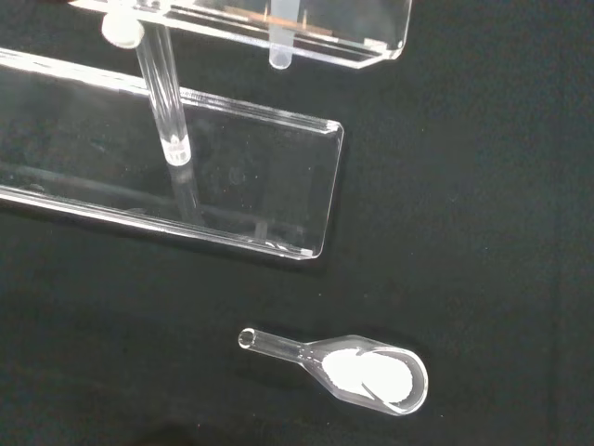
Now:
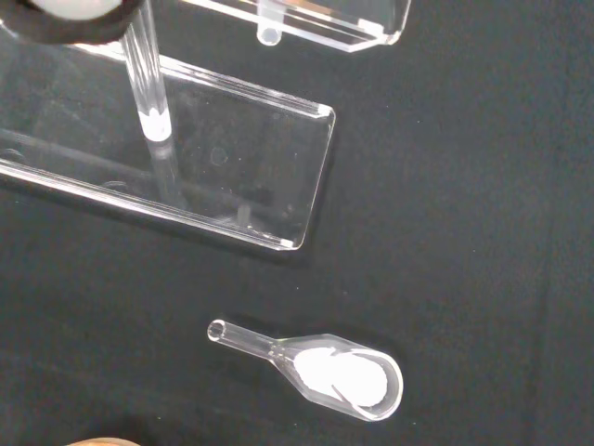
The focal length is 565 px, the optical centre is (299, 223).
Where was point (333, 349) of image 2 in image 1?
[358, 349]
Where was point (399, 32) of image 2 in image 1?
[401, 47]
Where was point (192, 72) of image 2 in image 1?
[207, 99]
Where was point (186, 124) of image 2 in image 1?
[204, 148]
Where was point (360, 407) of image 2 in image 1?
[389, 403]
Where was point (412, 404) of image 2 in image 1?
[438, 397]
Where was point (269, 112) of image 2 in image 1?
[281, 132]
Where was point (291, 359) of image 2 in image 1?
[320, 361]
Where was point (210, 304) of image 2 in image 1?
[237, 313]
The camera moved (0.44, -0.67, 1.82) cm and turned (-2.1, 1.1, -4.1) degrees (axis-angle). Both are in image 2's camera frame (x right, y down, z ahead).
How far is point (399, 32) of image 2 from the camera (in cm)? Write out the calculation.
In image 1: (401, 47)
Lens distortion: small
Without the rotation = (401, 47) rotated by (2.1, -1.1, 4.1) degrees = (404, 32)
Parallax in x = 404 - 399 = 5 px, too small to triangulate
Depth ≈ 16.2 cm
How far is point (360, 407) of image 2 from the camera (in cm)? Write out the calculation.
In image 1: (389, 403)
Lens distortion: small
Without the rotation = (389, 403) rotated by (2.1, -1.1, 4.1) degrees = (365, 385)
Parallax in y = 385 - 407 = -22 px
Pixels from centre = 385 - 223 = 162 px
Depth = (focal length * move down - pixels from centre * move ahead) / parallax = (565 * (-0.67) - 162 * 1.82) / (-22) = (-378.55 - 294.84) / (-22) = -673.39 / (-22) = 30.6 cm
